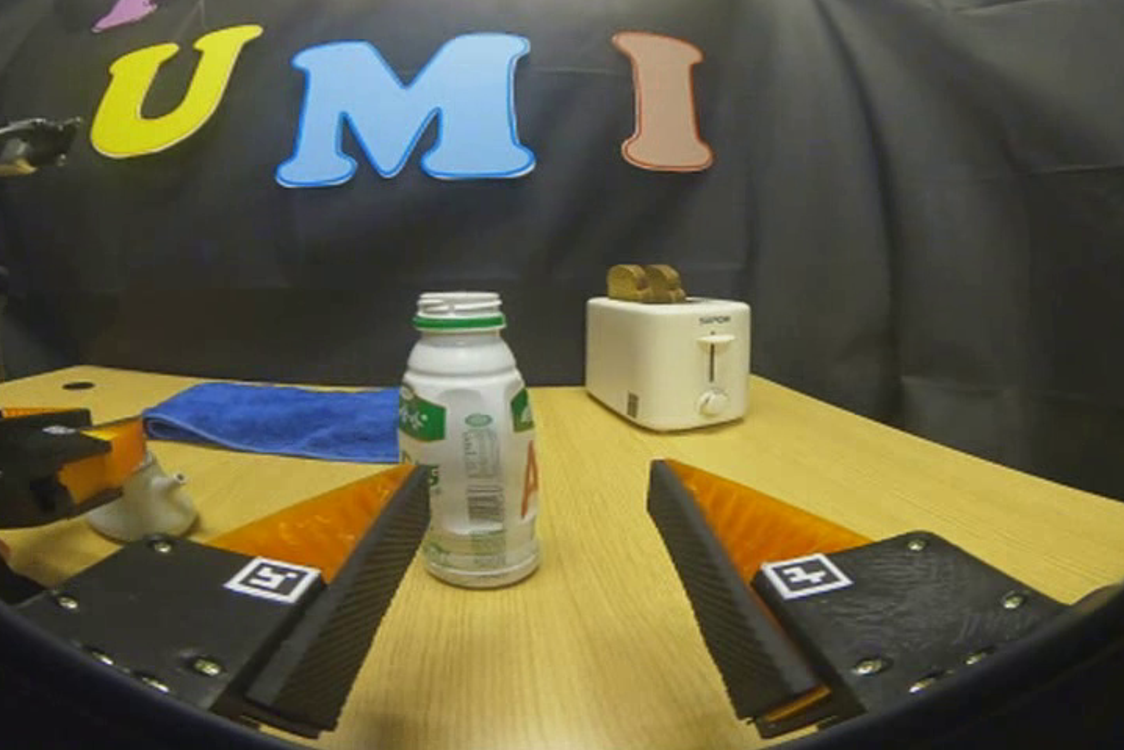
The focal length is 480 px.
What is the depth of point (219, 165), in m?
0.573
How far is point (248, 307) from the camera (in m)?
0.608
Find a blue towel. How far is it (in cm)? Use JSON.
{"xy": [237, 415], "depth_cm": 39.7}
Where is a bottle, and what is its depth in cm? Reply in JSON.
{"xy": [467, 407], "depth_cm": 19.6}
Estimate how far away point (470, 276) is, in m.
0.623
